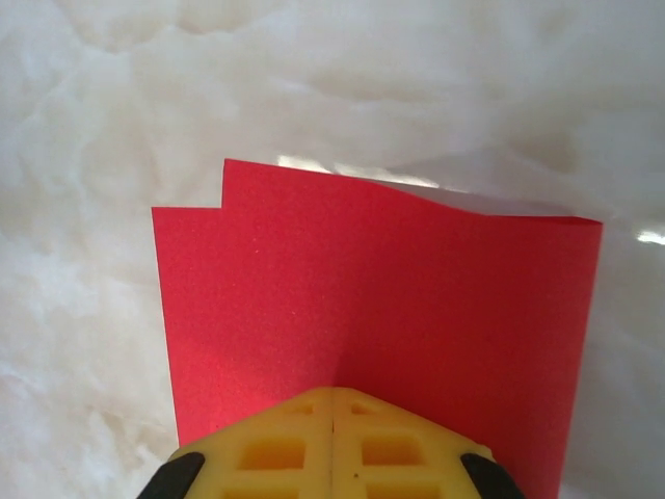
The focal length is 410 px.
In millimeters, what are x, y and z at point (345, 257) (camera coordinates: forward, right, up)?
(84, 3, -1)

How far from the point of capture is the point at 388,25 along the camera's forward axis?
7.2cm

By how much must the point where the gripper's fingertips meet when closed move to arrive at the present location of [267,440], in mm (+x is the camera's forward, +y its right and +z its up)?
(-23, -12, 3)

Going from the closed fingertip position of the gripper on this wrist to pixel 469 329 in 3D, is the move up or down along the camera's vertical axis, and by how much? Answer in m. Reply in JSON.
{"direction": "up", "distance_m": 0.021}

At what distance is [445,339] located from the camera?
0.258 ft

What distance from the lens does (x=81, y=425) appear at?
13.7 cm

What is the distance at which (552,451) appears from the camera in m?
0.075

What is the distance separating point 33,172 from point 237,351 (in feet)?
0.274

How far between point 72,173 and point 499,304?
115 mm

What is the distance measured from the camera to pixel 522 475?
78mm

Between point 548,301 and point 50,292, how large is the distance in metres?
0.140

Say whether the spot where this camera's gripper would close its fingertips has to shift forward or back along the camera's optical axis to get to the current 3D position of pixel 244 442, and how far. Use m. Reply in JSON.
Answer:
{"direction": "back", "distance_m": 0.025}

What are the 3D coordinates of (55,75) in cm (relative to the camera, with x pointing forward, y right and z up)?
(10.8, -7.4, 4.8)

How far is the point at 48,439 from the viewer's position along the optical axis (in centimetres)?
14.7

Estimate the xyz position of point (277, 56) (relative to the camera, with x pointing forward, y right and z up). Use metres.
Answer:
(0.082, -0.011, 0.040)

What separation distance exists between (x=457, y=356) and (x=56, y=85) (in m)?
0.122

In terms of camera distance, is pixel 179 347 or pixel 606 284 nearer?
pixel 606 284

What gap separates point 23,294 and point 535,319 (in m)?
0.153

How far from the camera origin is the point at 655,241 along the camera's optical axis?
63 millimetres

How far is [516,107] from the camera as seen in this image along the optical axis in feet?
0.220

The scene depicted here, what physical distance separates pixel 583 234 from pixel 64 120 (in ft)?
0.416

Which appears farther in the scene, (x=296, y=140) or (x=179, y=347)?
(x=179, y=347)

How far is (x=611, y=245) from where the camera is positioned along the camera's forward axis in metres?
0.066

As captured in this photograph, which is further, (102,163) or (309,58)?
(102,163)

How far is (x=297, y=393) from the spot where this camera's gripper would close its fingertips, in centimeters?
1.0
